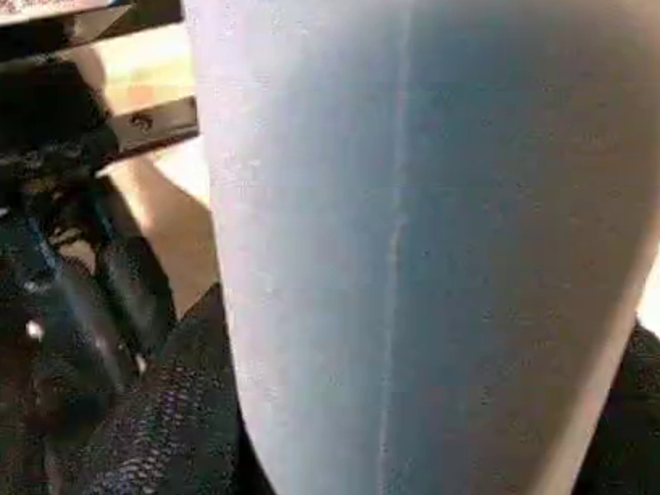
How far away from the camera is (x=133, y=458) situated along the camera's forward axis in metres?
0.067

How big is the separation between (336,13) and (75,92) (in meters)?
0.228

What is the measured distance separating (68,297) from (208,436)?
168 millimetres

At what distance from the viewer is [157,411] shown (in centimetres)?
7.2

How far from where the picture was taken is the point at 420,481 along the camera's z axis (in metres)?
0.062

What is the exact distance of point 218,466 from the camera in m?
0.068

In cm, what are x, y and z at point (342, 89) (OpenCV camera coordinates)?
(0.1, -1.1, 4.5)

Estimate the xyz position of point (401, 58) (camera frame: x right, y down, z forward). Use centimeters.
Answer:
(0.5, -1.3, 4.3)

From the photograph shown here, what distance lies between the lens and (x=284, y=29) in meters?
0.045

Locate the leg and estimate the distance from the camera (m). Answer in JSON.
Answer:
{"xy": [452, 171], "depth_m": 0.046}

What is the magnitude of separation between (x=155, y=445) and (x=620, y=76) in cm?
5.6

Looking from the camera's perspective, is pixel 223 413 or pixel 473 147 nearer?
pixel 473 147

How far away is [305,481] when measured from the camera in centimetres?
6.7

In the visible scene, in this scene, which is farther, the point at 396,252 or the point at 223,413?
the point at 223,413

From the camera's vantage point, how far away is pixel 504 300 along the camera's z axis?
0.052m

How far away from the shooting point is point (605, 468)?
73mm

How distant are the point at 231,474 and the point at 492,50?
5.1 cm
